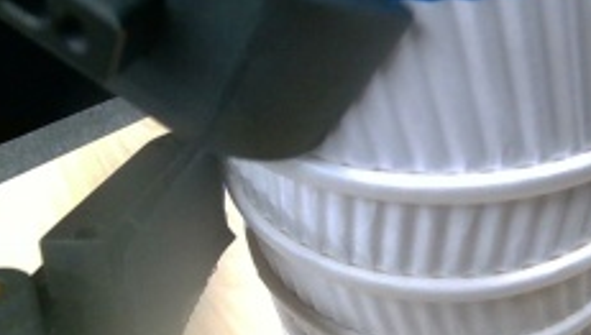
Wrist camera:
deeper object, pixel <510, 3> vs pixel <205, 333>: Pixel <205, 333>.
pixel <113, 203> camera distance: 8 cm.
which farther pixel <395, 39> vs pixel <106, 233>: Pixel <106, 233>.
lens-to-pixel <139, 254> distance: 7 cm.
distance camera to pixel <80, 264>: 7 cm.
